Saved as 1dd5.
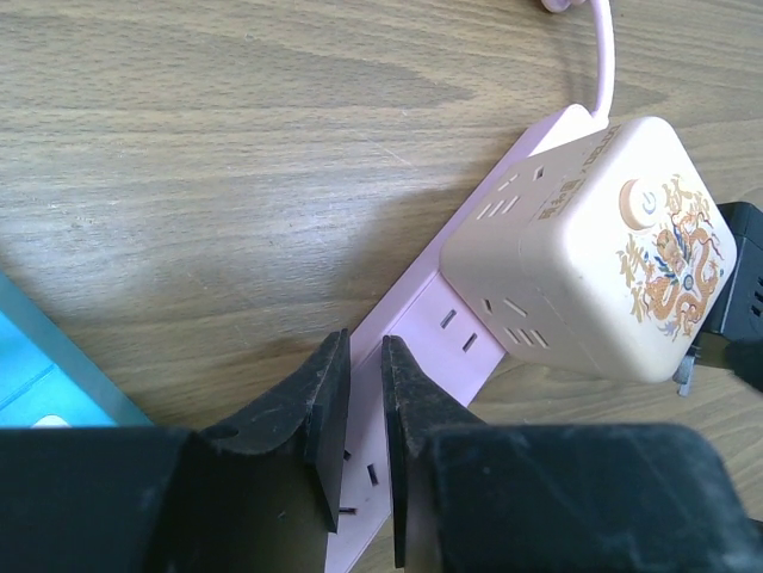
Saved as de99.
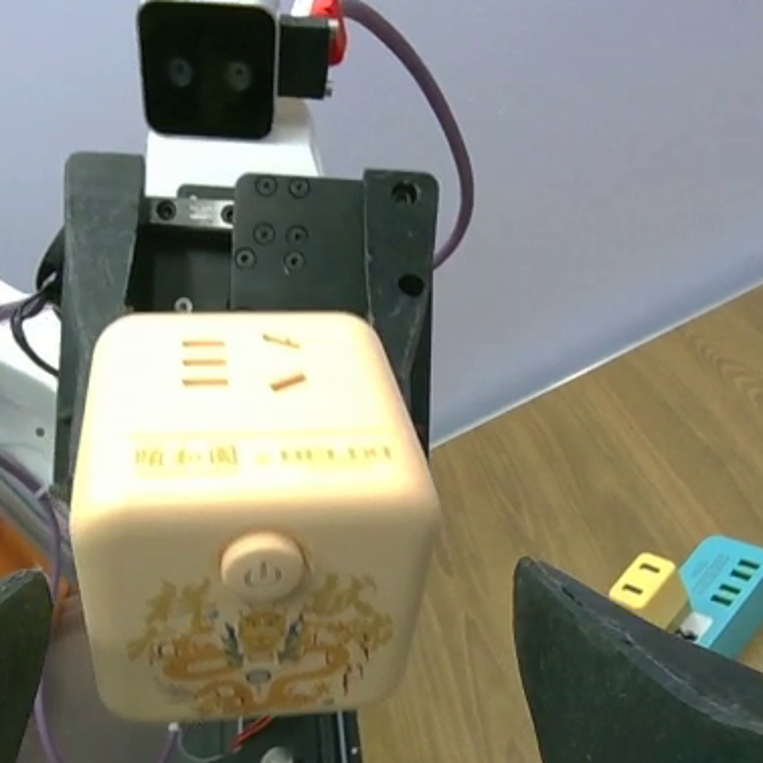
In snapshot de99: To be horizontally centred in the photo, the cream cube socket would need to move right.
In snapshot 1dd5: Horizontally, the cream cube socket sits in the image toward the right.
